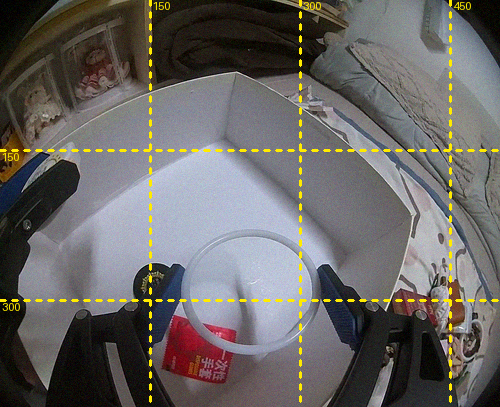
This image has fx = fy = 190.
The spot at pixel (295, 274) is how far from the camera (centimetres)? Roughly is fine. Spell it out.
twenty-one centimetres
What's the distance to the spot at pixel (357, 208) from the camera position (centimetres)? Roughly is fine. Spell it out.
nineteen centimetres
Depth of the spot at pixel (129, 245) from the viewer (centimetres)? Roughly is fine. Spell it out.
nineteen centimetres
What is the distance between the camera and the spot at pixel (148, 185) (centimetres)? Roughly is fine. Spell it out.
twenty-three centimetres
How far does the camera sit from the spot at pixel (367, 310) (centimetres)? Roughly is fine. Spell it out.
seven centimetres
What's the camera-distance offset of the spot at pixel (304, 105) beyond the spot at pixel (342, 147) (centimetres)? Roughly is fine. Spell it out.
nineteen centimetres
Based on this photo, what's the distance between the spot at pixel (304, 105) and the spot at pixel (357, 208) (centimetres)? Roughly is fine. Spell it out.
twenty-nine centimetres
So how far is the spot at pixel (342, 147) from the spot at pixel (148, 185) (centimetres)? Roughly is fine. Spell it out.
twenty-three centimetres
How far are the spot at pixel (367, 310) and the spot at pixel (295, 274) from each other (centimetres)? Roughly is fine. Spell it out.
fifteen centimetres
